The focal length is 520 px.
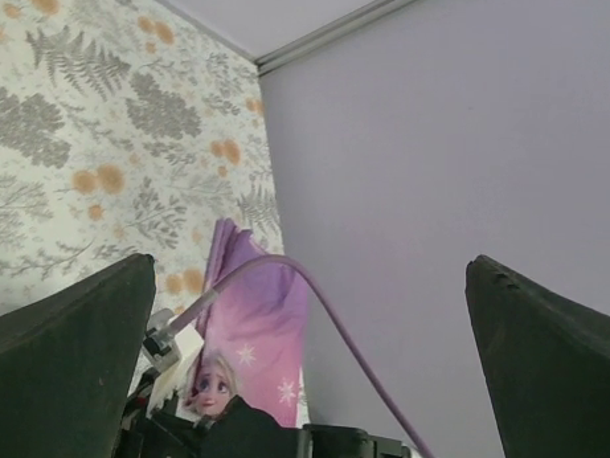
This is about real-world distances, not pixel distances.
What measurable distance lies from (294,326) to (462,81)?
0.503 meters

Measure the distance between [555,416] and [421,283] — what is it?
778mm

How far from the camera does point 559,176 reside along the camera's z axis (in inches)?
30.39

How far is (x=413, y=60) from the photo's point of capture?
0.919 metres

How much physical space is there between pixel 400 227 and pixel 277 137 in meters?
0.330

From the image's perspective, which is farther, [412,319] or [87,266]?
[412,319]

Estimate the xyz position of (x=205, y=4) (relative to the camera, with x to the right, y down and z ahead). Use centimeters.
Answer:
(-17.3, -39.2, 88.4)

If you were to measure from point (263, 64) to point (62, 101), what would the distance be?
0.543 meters

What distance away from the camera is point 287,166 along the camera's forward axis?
3.360ft

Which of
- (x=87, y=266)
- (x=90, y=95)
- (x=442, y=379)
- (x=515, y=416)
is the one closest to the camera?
(x=515, y=416)

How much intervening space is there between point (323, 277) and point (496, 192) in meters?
0.338

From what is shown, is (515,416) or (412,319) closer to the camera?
(515,416)

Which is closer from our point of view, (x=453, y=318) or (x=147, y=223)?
(x=147, y=223)

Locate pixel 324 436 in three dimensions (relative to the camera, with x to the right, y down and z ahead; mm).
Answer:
(16, 160, 405)

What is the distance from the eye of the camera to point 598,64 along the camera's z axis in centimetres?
76.1

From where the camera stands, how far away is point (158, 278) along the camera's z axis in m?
0.678

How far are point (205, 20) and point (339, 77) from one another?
0.891ft

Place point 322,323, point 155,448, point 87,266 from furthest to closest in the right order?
point 322,323, point 87,266, point 155,448

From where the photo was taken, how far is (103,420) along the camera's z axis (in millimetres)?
119

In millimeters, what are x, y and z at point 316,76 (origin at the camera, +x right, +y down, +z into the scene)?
(24, -308, 1025)

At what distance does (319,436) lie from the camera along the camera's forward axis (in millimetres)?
406

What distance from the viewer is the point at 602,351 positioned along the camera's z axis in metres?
0.081

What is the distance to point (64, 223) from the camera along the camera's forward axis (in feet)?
1.901
